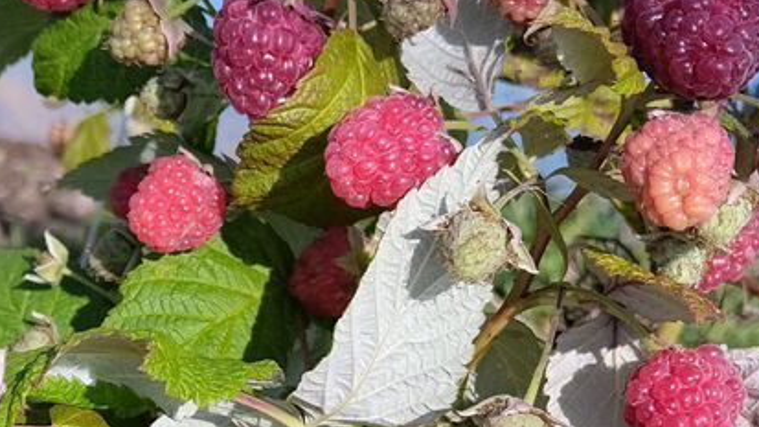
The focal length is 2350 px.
From the viewpoint of this photo, the white underside of leaf seen at (408, 313) is 12.8 inches away.
